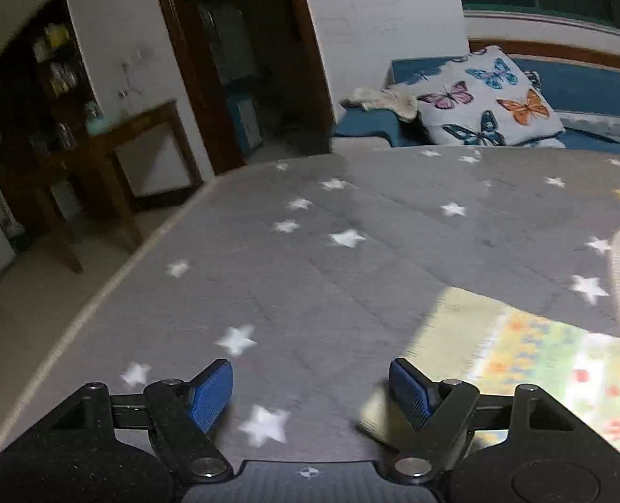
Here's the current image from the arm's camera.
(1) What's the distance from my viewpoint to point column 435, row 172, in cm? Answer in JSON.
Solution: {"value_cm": 37.2}
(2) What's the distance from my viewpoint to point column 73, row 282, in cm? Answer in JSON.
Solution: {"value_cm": 202.5}
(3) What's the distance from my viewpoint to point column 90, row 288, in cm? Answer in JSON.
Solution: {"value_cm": 187.8}
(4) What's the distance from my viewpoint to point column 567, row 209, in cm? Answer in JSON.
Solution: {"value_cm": 26.1}
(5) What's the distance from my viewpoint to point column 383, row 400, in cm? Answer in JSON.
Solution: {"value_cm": 15.7}
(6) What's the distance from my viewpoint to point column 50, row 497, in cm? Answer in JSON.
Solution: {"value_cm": 3.6}
